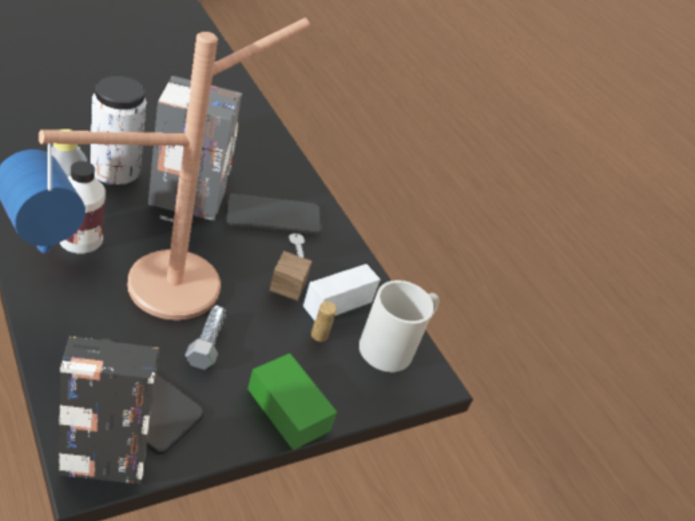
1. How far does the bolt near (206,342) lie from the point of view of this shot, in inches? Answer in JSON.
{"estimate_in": 37.4}
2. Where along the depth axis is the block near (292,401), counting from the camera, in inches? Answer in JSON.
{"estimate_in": 35.9}
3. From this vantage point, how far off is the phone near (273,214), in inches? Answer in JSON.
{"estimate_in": 46.7}
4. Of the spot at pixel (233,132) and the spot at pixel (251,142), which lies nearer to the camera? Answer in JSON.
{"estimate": "spot at pixel (233,132)"}
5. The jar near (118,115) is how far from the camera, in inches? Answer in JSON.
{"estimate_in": 42.4}
